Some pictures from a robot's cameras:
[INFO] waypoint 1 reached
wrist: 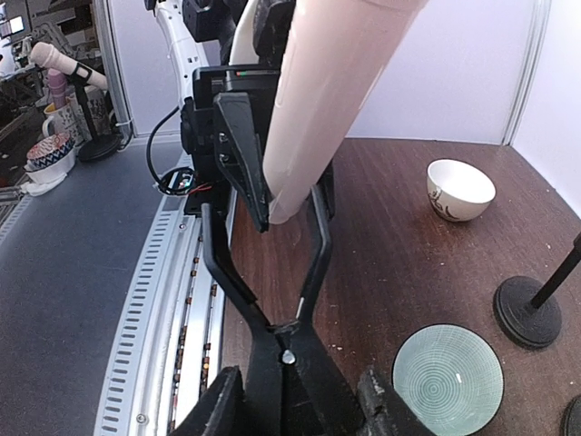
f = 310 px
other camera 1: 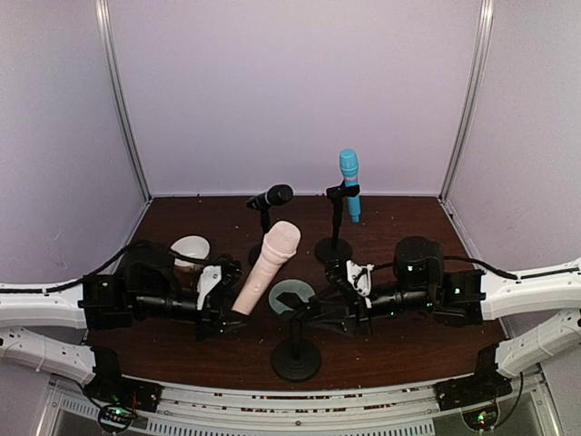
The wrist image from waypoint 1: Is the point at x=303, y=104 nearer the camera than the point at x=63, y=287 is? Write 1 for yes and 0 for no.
1
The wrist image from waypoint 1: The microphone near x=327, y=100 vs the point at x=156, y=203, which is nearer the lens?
The microphone near x=327, y=100.
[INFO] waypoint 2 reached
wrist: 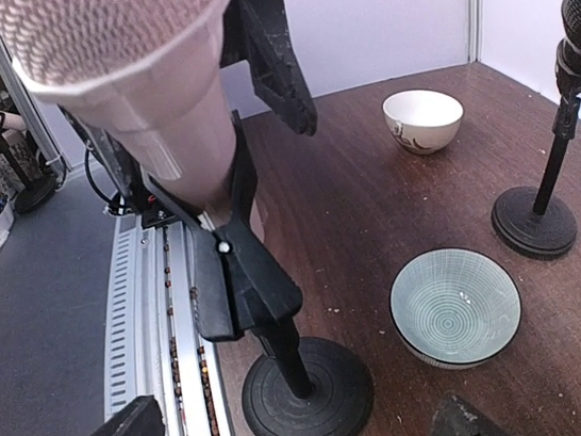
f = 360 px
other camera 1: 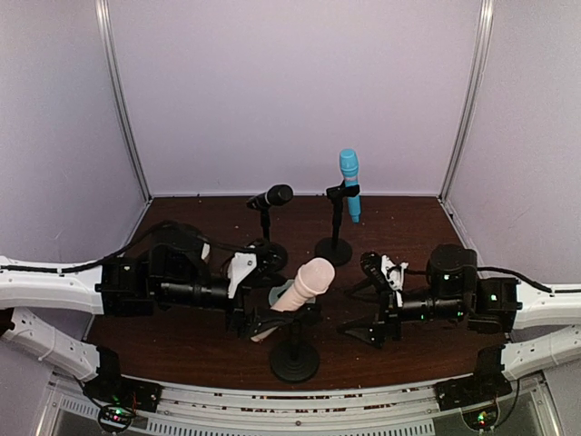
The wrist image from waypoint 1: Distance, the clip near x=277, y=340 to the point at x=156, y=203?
43.4 centimeters.
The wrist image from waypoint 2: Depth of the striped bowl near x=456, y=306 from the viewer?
29.6 centimeters.
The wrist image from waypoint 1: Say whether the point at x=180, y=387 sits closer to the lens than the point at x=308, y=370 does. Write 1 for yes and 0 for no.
0
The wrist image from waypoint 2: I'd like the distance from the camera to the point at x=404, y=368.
28.6 centimeters.
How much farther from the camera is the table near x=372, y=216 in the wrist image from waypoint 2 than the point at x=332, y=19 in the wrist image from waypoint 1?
36.0 centimeters.
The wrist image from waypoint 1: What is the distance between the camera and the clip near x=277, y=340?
10.9 centimeters.
